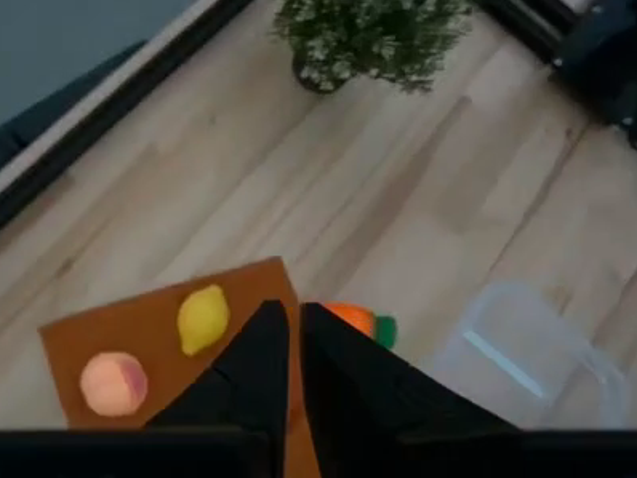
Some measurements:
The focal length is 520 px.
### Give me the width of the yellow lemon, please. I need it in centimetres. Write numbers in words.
four centimetres

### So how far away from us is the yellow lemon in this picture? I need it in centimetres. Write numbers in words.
forty-four centimetres

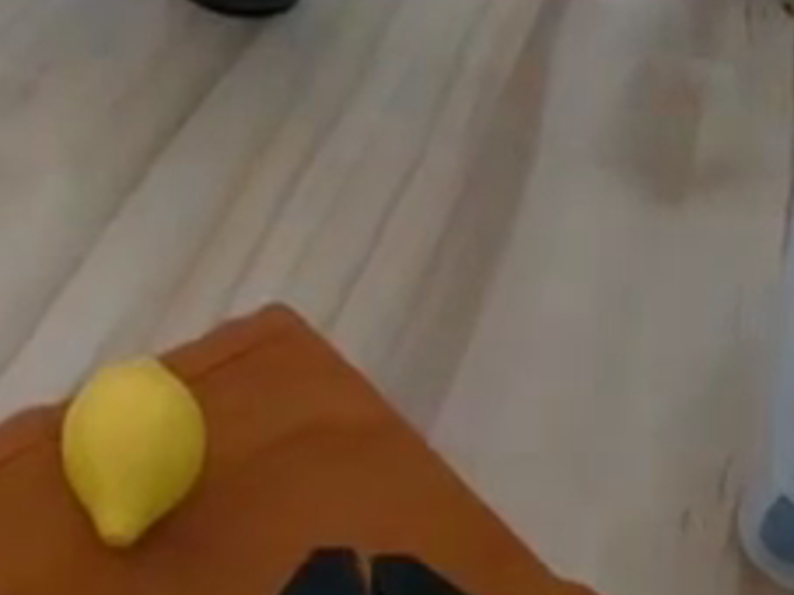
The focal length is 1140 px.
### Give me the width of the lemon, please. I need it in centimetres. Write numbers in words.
four centimetres

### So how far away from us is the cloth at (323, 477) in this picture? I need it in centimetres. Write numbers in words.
thirty-seven centimetres

